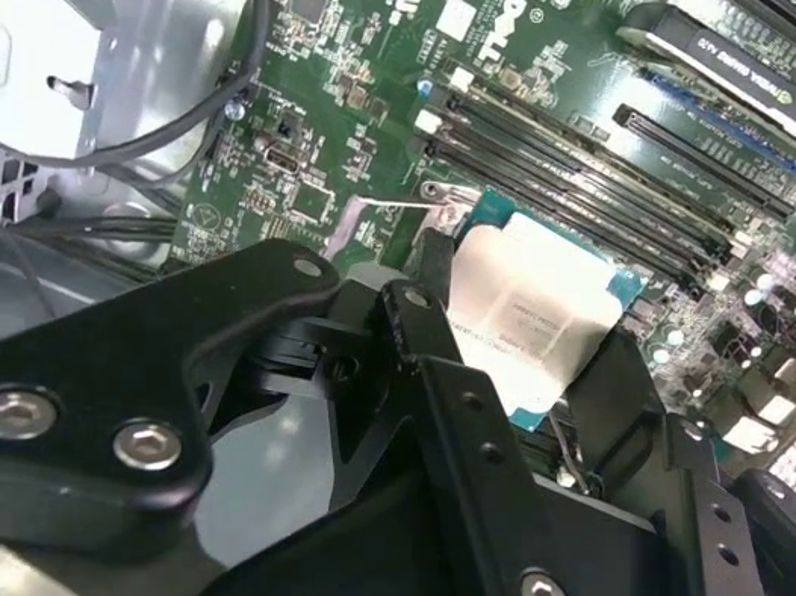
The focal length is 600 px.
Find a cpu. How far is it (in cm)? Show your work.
Location: (533, 321)
Endpoints: (453, 256), (589, 359)
Span in the image = √((589 − 453)² + (359 − 256)²) = 171 px
Actual span ≈ 4.3 cm
Distance = focal length × actual span / span in the image = 600 × 4.3 / 171 = 15.1 cm
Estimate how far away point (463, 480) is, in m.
0.072
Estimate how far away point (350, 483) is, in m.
0.100
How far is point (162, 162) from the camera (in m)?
0.274
